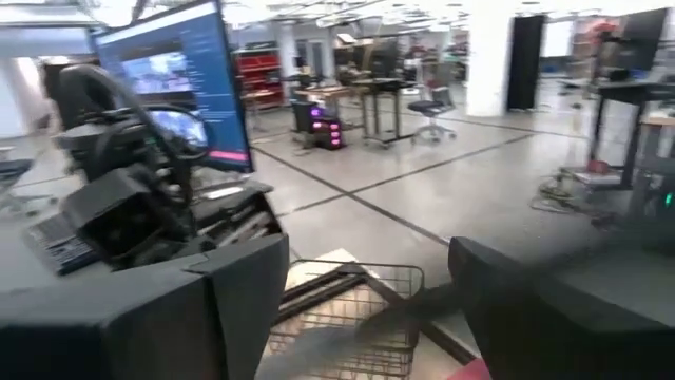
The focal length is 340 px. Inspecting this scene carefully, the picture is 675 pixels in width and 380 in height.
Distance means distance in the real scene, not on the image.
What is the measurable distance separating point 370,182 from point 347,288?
3113 millimetres

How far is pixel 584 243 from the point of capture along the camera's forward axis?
8.027 ft

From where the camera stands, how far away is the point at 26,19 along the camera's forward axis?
13.159ft

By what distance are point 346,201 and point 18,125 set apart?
429.9 cm

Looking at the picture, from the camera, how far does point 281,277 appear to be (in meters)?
0.095

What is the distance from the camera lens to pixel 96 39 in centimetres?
114.6

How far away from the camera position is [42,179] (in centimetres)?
389.7

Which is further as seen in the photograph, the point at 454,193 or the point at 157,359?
the point at 454,193

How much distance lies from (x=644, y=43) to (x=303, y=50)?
4.126m

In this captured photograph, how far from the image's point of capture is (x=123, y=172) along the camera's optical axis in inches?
9.82

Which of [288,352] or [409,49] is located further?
[409,49]

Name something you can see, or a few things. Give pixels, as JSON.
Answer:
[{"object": "wire basket", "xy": [348, 316]}]

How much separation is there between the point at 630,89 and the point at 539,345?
11.344 ft

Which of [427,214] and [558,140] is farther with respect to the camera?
[558,140]

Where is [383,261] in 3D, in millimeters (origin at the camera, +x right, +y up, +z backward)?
(330, -501, -2461)

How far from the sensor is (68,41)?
4.205 metres

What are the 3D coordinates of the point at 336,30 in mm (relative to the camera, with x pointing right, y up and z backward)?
(-7, 2492, -5278)

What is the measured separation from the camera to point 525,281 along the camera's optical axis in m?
0.073
